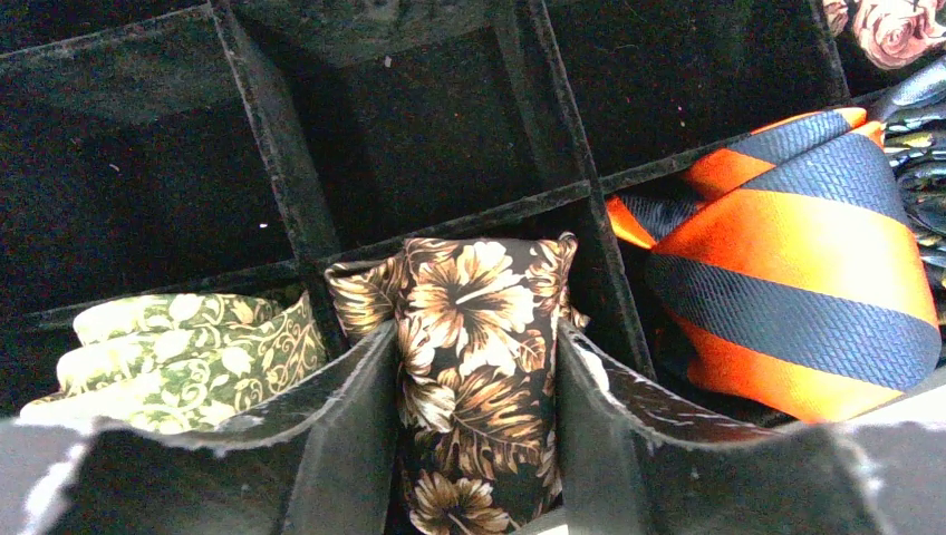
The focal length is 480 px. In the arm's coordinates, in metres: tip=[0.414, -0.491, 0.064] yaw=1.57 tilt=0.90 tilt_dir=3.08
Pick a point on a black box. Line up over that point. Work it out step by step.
Black box: pixel (279, 178)
Going straight down, the gripper lands at: (474, 329)
Gap right in the picture ≈ -0.054 m
Gap up in the picture ≈ 0.044 m
Picture right, in the arm's axes = (cos(yaw), sin(yaw)) = (cos(1.57), sin(1.57)) = (0.001, 1.000)
Picture up, in the arm's axes = (-sin(yaw), cos(yaw)) = (-1.000, 0.001)
Move = gap right * picture right + gap up * picture up = -0.054 * (0.001, 1.000) + 0.044 * (-1.000, 0.001) = (-0.044, -0.054) m
Goal = tip + move = (0.414, -0.491) + (-0.044, -0.054) = (0.370, -0.545) m
Distance to move = sqrt((-0.044)^2 + (-0.054)^2) = 0.070 m
Already lined up (within 0.02 m)? 0.070 >= 0.02, so no
